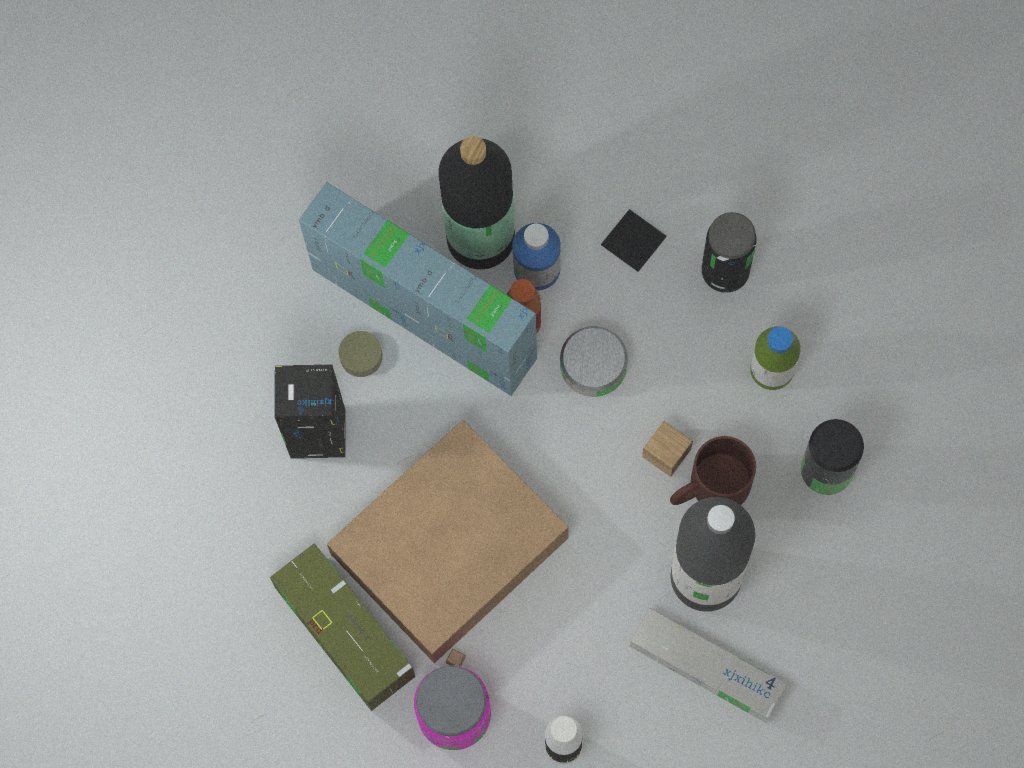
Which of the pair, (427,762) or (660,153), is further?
(660,153)

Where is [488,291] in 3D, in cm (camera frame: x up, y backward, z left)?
(11.1, -312.4, 2.8)

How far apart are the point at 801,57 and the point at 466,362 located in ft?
1.992

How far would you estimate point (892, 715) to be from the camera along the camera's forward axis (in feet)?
10.370

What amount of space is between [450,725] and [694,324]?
2.021ft

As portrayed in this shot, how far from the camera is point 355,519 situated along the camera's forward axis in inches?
125.07

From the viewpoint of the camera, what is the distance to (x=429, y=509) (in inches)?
125.14

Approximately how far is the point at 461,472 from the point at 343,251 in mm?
306

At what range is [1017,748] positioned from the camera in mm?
3147

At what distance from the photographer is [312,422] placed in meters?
3.105

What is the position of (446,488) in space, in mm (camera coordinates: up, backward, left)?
(-128, -3186, 80)

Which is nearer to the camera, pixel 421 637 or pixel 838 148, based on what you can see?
pixel 421 637

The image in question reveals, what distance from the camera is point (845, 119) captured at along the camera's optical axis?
11.091 feet

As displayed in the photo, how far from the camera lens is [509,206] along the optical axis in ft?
10.441

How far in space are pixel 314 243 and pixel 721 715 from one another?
0.762m

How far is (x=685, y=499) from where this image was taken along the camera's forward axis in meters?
3.216

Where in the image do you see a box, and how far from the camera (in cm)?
(420, 289), 312.6 cm
